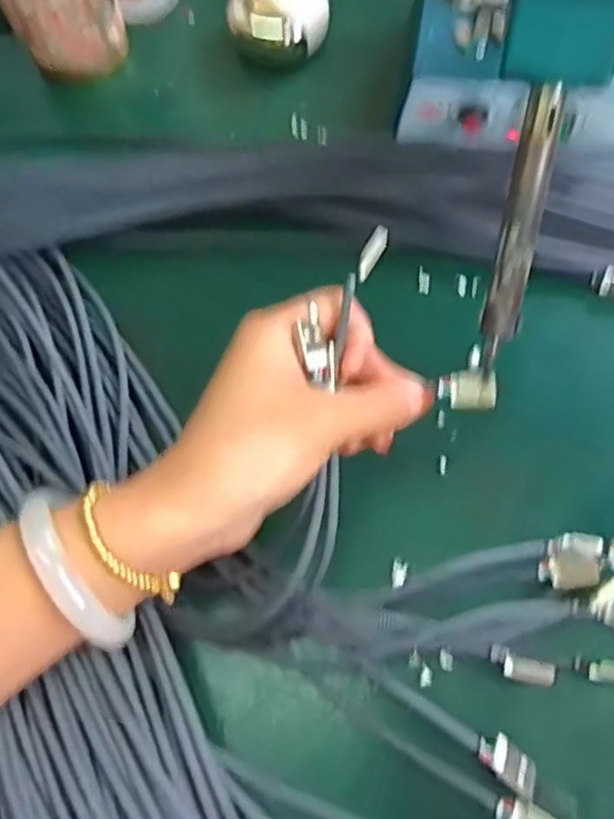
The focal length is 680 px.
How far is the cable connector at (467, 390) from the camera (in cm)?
28.9
